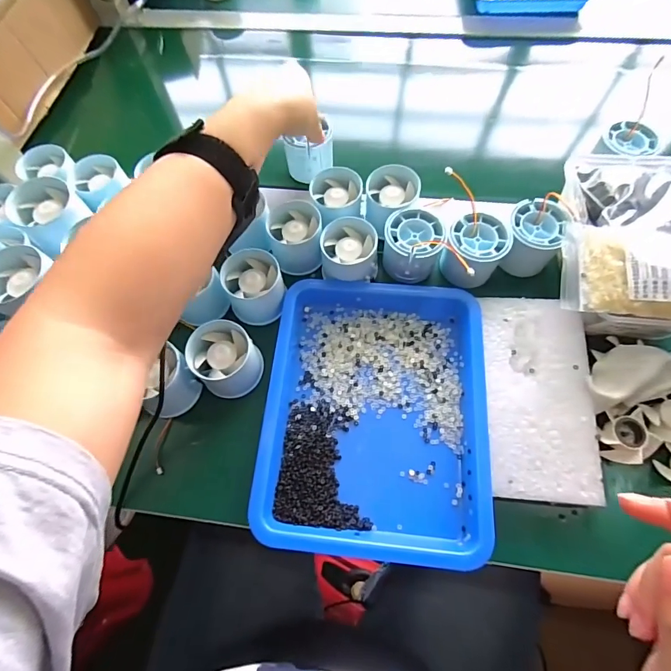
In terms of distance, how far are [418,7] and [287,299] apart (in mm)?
567

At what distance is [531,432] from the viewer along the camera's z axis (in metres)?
0.319

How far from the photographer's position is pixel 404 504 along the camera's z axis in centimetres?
31.9

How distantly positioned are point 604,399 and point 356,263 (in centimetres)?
22.7

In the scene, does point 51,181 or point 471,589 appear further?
point 471,589

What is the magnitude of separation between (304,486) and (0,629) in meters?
0.206

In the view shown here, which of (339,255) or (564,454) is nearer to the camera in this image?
(564,454)

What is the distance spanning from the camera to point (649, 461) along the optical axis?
1.061 feet

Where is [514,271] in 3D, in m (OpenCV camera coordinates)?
(0.175, -0.063, 0.394)

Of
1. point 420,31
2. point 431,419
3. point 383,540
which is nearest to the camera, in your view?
point 383,540

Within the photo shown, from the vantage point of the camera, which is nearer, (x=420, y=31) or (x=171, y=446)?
(x=171, y=446)

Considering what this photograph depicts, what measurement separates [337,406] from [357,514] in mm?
84

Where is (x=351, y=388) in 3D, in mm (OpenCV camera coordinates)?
(14, 46, 353)

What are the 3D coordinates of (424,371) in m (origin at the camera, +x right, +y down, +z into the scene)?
(0.078, 0.032, 0.356)

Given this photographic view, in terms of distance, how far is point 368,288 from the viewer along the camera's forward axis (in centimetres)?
38.6

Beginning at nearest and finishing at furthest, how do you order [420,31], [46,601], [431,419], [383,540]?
[46,601] → [383,540] → [431,419] → [420,31]

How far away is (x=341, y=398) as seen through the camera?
35.0 centimetres

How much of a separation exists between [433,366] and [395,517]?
12.7 centimetres

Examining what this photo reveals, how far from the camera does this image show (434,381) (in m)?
0.353

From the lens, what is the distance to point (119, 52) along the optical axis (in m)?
0.620

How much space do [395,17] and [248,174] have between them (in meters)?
0.545

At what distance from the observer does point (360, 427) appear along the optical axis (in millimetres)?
341

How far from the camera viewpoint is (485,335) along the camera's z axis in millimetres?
349
